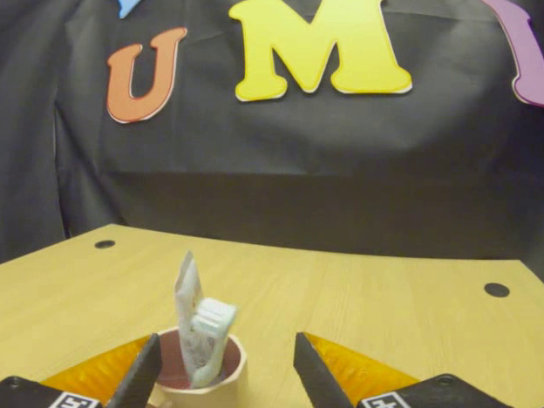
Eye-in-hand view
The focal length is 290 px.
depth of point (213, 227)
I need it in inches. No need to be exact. 25 inches
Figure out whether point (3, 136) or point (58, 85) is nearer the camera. point (3, 136)
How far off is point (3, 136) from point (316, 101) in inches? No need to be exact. 37 inches
